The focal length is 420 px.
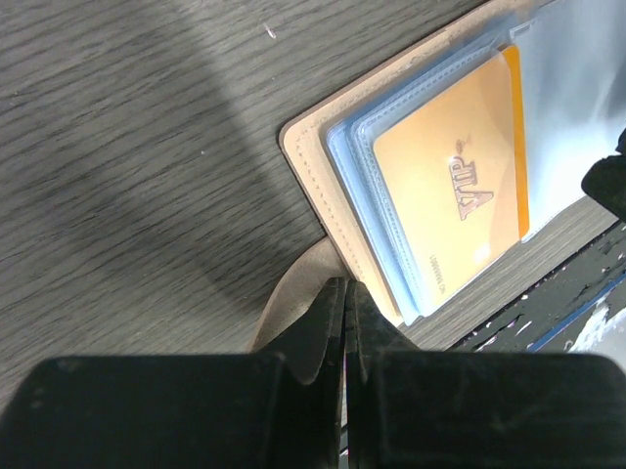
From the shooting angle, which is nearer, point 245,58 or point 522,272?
point 245,58

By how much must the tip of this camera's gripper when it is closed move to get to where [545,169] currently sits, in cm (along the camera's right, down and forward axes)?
(8.4, -4.5, 1.3)

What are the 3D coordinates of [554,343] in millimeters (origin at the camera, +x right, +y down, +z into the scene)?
(165, 75, 275)

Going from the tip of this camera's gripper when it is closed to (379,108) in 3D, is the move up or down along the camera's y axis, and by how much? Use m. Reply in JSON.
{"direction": "up", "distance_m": 0.053}

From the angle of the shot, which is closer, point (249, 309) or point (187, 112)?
point (187, 112)

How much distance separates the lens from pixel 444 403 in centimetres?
3.1

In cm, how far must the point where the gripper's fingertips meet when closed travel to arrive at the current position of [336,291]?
2.0

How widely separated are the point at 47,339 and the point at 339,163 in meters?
0.090

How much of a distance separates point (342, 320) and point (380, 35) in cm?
7.7

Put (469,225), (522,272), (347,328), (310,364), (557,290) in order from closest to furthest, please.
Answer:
(310,364) → (347,328) → (469,225) → (522,272) → (557,290)

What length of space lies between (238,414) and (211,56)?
0.087 m

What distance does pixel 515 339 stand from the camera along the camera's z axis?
250 millimetres

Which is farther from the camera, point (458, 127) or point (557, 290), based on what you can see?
point (557, 290)

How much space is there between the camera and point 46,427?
3.3 centimetres

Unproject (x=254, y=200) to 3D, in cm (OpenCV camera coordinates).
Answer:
(-1.6, -1.0, 12.1)

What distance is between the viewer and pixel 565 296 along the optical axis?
0.834ft

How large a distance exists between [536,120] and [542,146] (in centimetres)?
1.3

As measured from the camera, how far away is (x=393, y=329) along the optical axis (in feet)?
0.311

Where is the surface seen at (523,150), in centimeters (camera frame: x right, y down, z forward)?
(7.8, -3.1, 15.0)

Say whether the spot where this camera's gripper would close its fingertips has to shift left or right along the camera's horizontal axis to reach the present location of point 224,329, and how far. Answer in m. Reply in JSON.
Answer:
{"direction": "left", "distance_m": 0.039}

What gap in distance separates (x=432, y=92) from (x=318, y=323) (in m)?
0.074

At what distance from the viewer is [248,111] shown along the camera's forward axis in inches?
4.25

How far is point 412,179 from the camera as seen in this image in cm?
13.1

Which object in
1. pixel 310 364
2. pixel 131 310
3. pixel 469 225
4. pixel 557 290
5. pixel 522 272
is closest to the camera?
pixel 310 364

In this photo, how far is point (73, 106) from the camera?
0.092m

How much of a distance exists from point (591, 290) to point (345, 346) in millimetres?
254

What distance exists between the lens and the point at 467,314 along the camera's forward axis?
0.208m
